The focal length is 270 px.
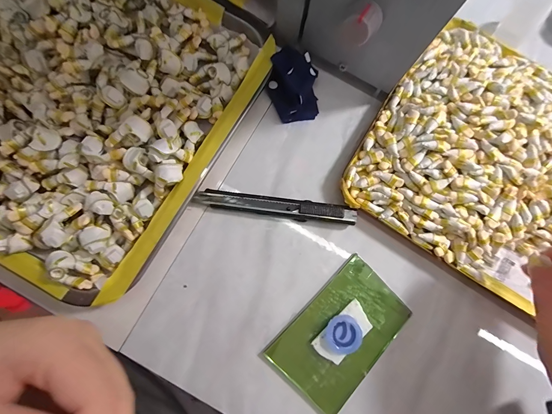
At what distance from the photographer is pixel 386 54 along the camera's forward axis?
221mm

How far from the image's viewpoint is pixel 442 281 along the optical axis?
0.22 meters

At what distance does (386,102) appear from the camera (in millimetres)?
230

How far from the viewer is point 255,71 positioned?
221mm

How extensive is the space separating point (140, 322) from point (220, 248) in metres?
0.08

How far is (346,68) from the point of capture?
0.23 meters

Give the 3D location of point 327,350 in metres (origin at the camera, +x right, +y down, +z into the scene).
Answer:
(0.038, 0.108, 0.203)

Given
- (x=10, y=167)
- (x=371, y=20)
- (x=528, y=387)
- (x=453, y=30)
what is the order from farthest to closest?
(x=453, y=30) > (x=528, y=387) > (x=10, y=167) > (x=371, y=20)

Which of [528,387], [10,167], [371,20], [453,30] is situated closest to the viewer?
[371,20]

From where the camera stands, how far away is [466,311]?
0.720 ft

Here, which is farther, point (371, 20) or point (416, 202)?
point (416, 202)

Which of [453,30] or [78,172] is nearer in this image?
[78,172]

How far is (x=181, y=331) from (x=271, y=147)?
0.17 meters

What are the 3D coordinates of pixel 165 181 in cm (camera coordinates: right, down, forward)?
(-8.0, -1.8, 19.5)

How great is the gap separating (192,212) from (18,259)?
12.3cm

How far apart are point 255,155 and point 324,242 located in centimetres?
9.4

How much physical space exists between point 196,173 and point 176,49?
4.20 inches

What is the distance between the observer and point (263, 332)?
21.0 cm

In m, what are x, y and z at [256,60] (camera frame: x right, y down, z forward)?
(-0.016, -0.120, 0.221)

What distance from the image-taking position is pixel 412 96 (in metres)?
0.23

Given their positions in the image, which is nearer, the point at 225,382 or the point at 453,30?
the point at 225,382

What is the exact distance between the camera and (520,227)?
0.21 m

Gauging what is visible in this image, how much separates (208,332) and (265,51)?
0.23 metres
